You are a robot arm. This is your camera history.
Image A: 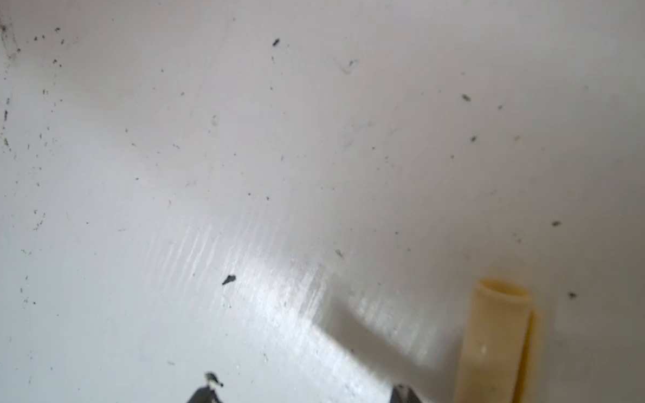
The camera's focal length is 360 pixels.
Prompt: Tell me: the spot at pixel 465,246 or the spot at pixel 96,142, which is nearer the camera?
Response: spot at pixel 465,246

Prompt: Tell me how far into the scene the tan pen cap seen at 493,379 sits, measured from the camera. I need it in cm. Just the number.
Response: 9.6

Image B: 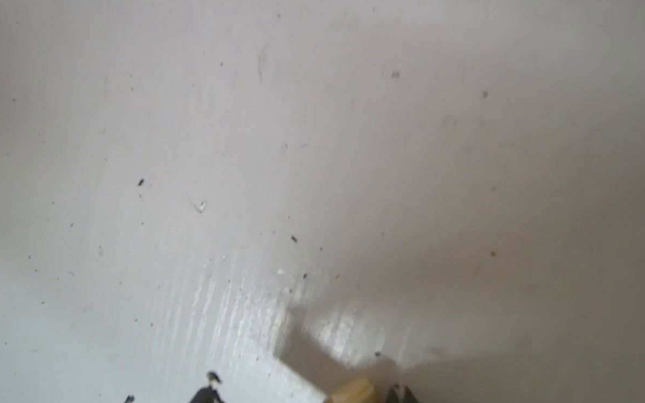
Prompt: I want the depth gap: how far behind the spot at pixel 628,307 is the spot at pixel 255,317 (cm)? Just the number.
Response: 3.4

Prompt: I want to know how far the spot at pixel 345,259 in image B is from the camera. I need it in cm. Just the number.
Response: 10.1

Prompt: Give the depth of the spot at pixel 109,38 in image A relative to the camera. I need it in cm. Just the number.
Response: 14.9

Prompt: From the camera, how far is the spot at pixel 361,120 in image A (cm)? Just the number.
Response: 10.8

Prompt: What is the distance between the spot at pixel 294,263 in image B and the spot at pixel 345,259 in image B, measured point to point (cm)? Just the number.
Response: 1.6

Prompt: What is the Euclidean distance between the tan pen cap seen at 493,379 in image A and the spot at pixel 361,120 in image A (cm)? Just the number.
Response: 7.4

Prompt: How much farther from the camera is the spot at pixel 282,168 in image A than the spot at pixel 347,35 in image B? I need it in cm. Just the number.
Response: 2.7

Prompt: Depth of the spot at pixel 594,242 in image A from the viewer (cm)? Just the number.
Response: 9.0

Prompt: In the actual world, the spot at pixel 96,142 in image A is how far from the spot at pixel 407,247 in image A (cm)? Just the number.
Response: 14.0

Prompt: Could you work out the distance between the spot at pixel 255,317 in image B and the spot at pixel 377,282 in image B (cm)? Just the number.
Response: 4.1

